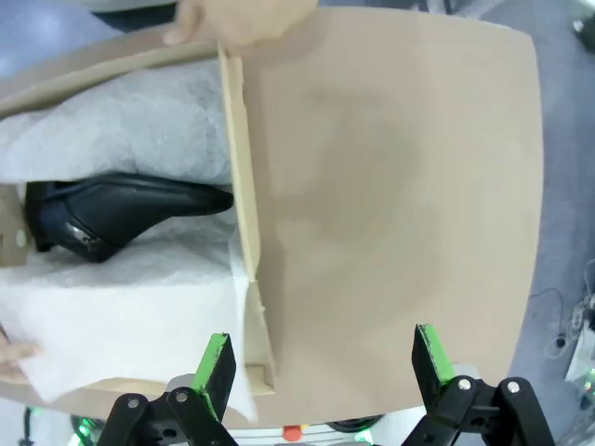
Operator: Find which of the spot at [390, 340] and the spot at [463, 117] lies farther from the camera.
a. the spot at [390, 340]
b. the spot at [463, 117]
Robot: a
Operator: How far is the table at [390, 186] from me, looking through this camera?
a. 66 cm
b. 40 cm
Robot: b
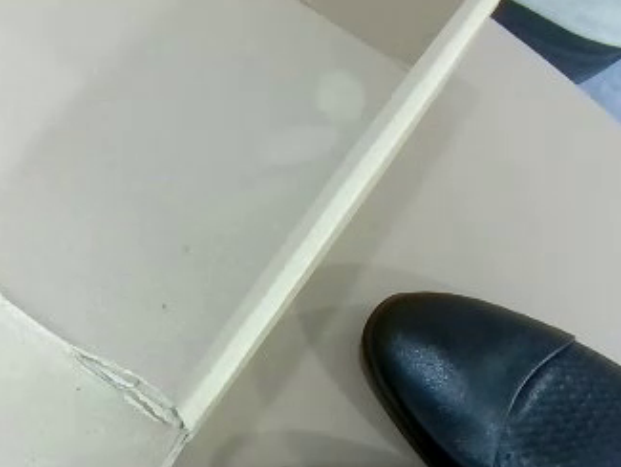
Operator: Find which of the spot at [73, 259] and the spot at [256, 46] lies farther from the camera.
a. the spot at [256, 46]
b. the spot at [73, 259]
Robot: a
Operator: How far is the box at [69, 104] from me, looking through this camera?
a. 18 cm
b. 6 cm
c. 31 cm
d. 10 cm
Robot: c
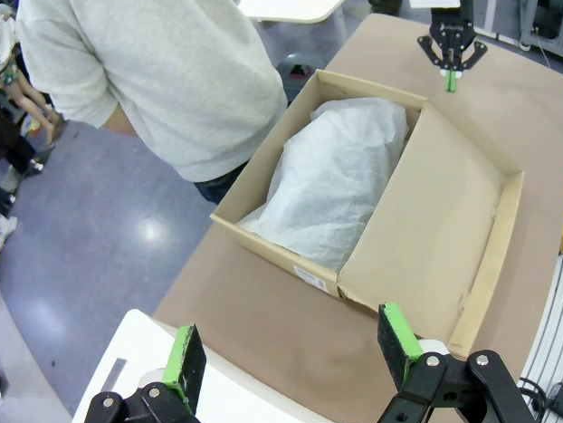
Operator: Find which of the spot at [11, 227] and the box at [266, 178] lies farther from the camera.
a. the spot at [11, 227]
b. the box at [266, 178]
Robot: a
Operator: How far is the spot at [125, 291] from me, looking through this camera?
a. 559 cm
b. 176 cm
c. 99 cm
d. 314 cm
Robot: b
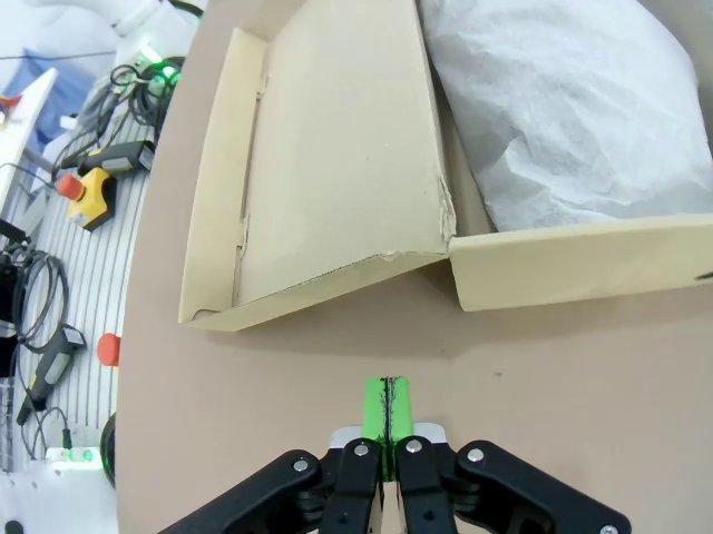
Operator: Find which of the spot at [485, 306] and the spot at [93, 137] lies farther from the camera.
a. the spot at [93, 137]
b. the spot at [485, 306]
Robot: a
Operator: How far is the spot at [285, 364] from me, looking through this camera?
a. 10 cm
b. 29 cm
c. 17 cm
Robot: b
